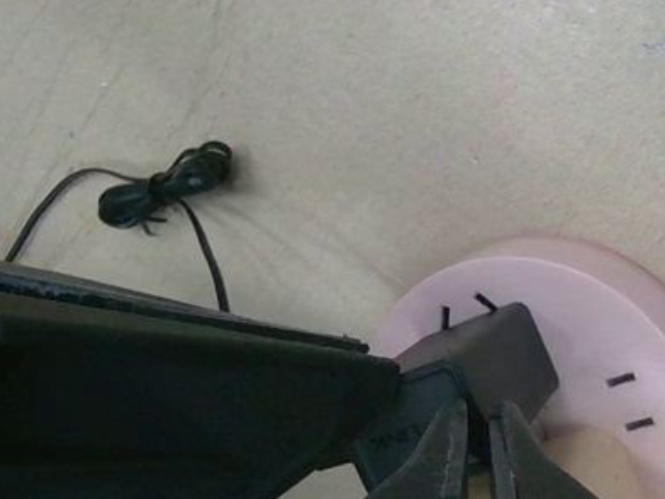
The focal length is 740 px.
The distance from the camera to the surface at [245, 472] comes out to 14.0 centimetres.
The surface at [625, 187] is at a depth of 19.4 centimetres.
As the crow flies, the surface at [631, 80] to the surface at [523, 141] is 3.5 centimetres.
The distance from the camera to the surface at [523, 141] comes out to 20.8 centimetres.
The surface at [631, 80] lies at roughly 18.9 centimetres from the camera.
